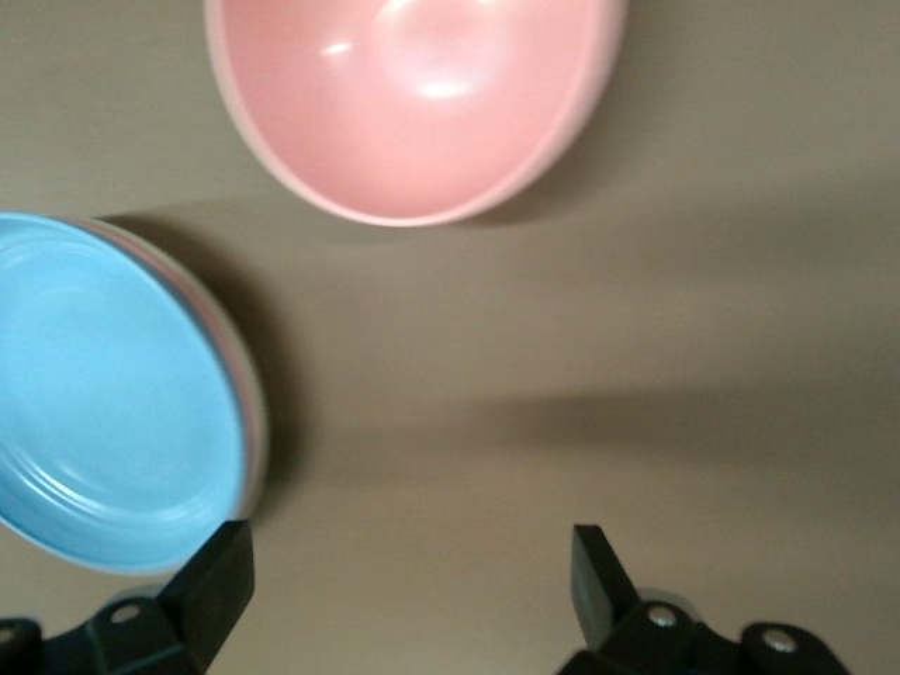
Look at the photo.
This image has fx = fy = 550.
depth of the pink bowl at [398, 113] 22.9 cm
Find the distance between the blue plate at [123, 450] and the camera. 30.8 cm
